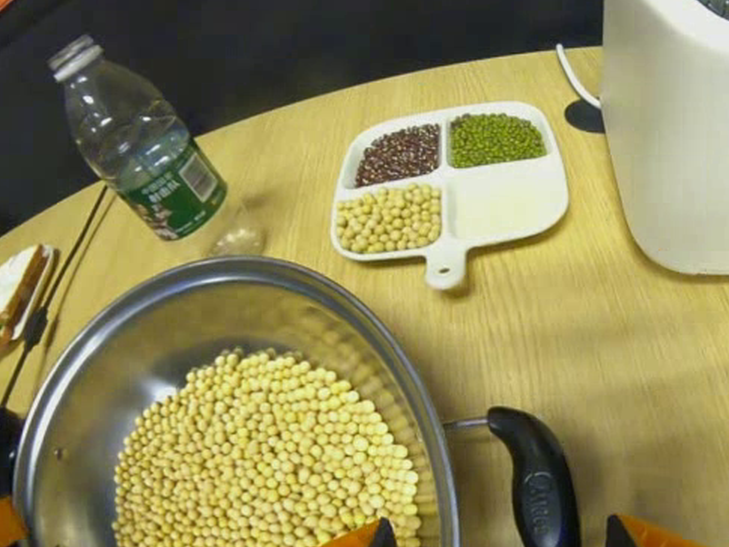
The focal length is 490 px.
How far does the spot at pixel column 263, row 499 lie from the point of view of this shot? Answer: 0.219 m.
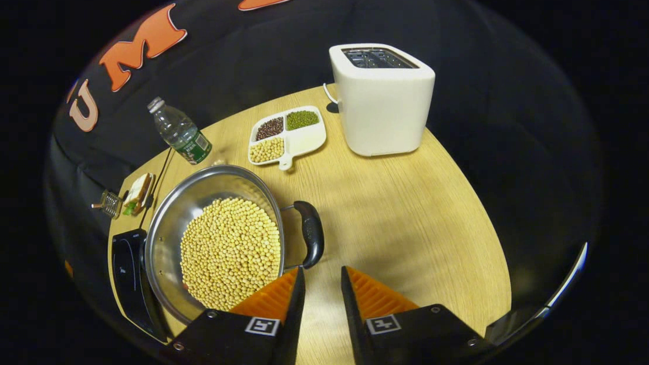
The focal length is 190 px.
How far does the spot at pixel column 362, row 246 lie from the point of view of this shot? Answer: 0.209 m.
